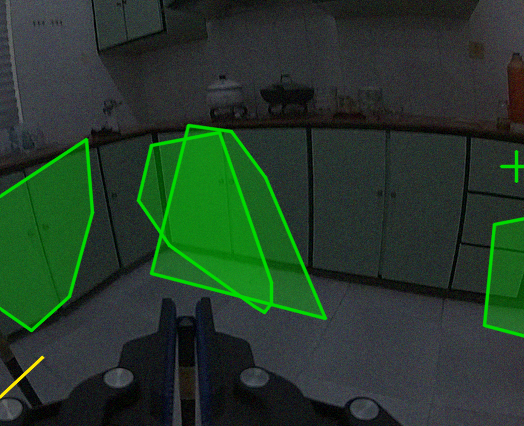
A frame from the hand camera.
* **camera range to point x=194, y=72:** 2.33 m.
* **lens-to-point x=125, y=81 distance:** 2.36 m.
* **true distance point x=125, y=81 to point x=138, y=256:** 1.33 m.
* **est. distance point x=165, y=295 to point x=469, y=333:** 1.44 m.
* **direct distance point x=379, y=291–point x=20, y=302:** 1.66 m.
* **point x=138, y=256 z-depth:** 1.95 m.
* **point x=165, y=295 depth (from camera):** 1.67 m.
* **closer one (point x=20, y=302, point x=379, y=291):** Point x=20, y=302.
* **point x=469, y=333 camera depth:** 1.26 m.
